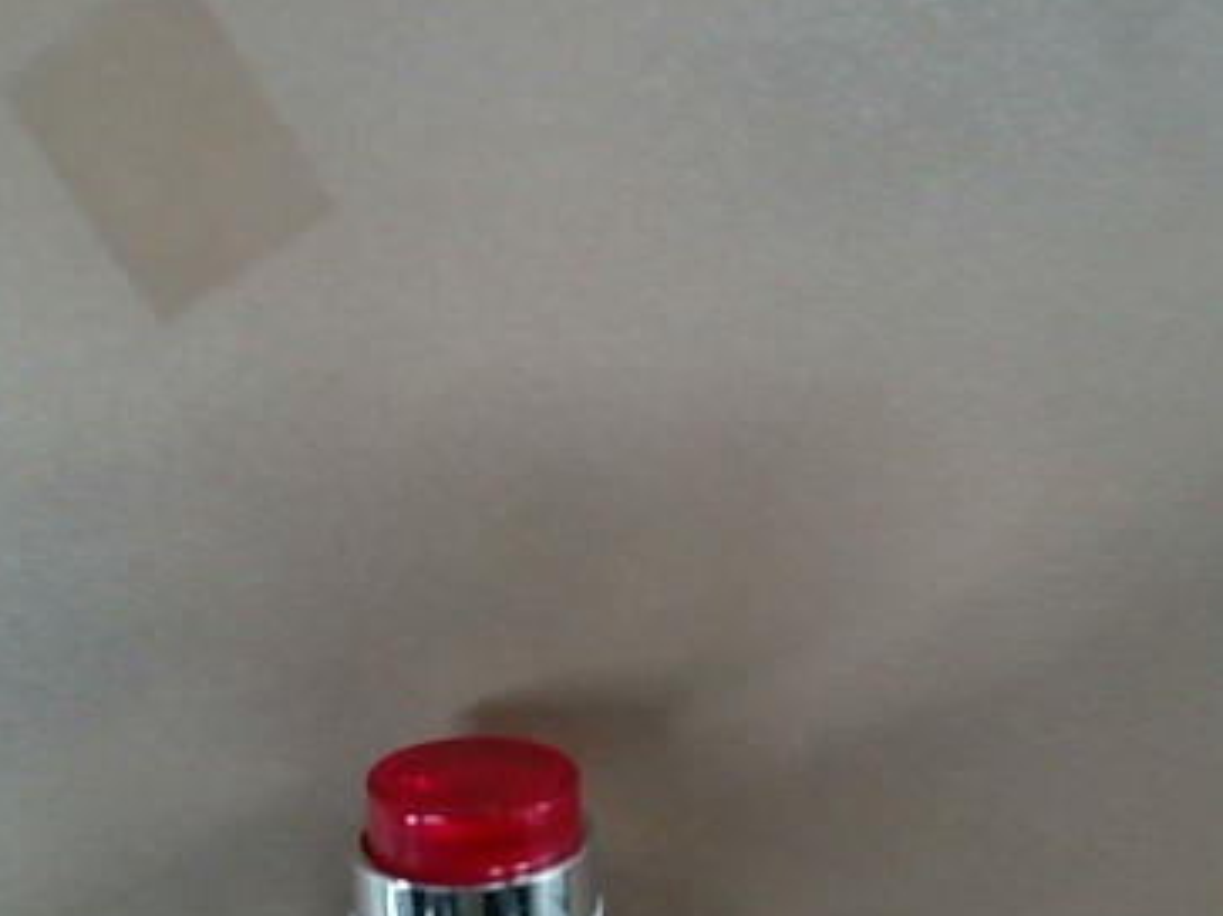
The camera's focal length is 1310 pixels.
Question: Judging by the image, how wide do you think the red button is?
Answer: 22 mm

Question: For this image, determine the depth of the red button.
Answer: 133 mm

